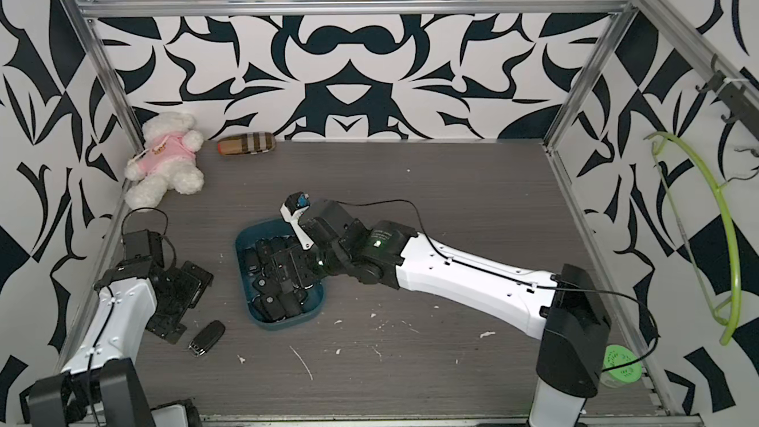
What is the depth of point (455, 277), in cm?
52.7
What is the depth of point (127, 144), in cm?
122.0
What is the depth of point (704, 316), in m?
0.706
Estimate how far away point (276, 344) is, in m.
0.872
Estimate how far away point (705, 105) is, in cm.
77.2
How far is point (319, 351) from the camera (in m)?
0.866
